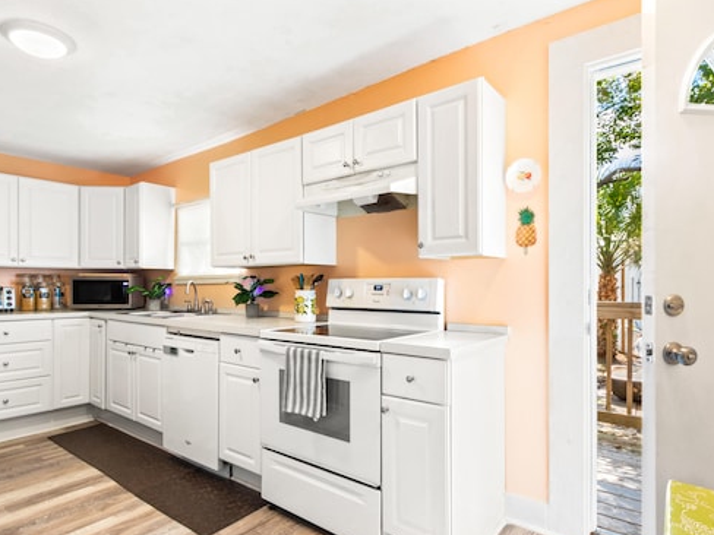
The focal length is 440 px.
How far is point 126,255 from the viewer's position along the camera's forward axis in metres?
4.27

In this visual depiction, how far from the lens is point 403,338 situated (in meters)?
2.06

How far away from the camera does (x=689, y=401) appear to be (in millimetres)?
1390

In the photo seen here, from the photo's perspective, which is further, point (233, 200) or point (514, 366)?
point (233, 200)

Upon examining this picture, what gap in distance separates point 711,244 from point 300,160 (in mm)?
2061

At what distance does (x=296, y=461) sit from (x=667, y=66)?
2.19 m

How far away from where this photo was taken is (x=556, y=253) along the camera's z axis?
2.12 m

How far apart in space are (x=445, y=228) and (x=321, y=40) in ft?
3.86

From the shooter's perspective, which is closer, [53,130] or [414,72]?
[414,72]

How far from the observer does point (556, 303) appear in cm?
211

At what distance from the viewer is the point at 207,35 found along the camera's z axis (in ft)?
7.43

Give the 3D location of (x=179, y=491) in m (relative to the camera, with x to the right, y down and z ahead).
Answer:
(-1.04, 1.31, 2.53)

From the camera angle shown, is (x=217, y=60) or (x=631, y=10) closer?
(x=631, y=10)

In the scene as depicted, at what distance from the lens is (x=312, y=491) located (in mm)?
2124

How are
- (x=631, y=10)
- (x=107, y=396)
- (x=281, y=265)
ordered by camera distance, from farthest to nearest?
(x=107, y=396) → (x=281, y=265) → (x=631, y=10)

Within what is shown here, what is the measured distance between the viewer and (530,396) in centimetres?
219

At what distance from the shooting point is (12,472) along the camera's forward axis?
278 centimetres

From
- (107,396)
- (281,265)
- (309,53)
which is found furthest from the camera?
(107,396)

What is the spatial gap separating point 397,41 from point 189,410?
251cm

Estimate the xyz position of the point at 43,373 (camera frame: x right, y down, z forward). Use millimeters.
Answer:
(-2633, 890, 3621)

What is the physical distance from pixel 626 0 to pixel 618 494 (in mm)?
2461

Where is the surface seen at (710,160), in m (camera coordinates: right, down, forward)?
(1.09, -0.33, 1.41)

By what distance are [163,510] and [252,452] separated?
0.54 metres
